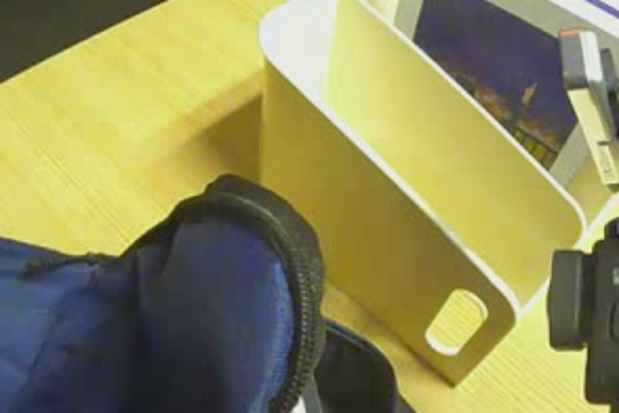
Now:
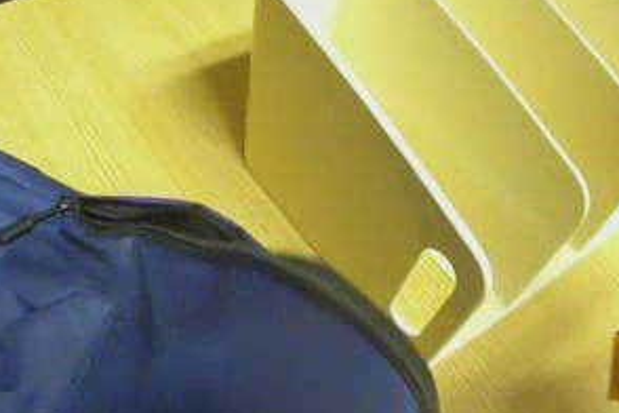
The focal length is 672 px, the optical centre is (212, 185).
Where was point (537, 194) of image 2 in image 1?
[542, 215]
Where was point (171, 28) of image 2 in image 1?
[159, 93]
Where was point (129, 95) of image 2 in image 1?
[138, 170]
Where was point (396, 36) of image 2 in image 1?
[392, 94]
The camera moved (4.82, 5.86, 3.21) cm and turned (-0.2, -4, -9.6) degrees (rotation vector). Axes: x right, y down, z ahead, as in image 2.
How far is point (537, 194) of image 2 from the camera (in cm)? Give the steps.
Same point in image 1: (542, 215)
Lens distortion: too large to triangulate
Depth ≈ 35.1 cm
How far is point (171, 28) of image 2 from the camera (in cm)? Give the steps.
Same point in image 1: (159, 93)
Lens distortion: too large to triangulate
Depth ≈ 59.0 cm
